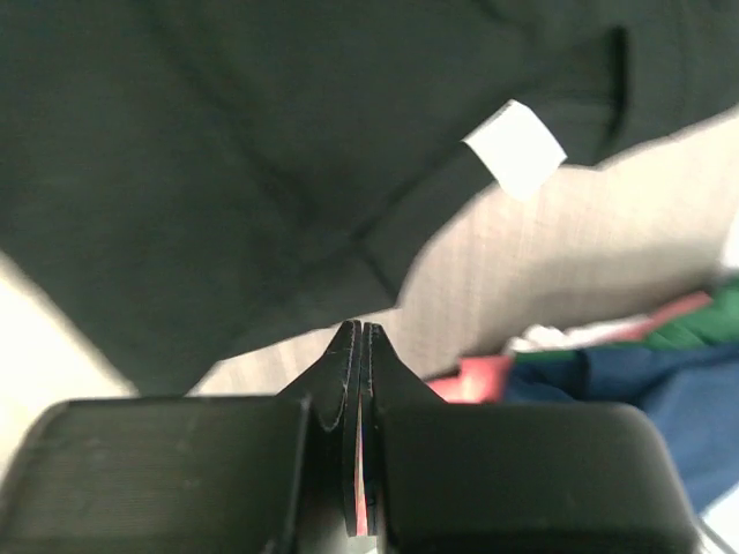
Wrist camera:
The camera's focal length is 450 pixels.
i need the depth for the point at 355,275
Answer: about 0.185 m
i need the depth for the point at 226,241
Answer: about 0.157 m
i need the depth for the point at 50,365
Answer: about 0.153 m
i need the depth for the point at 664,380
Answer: about 0.205 m
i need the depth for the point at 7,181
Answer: about 0.120 m
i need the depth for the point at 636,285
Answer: about 0.299 m
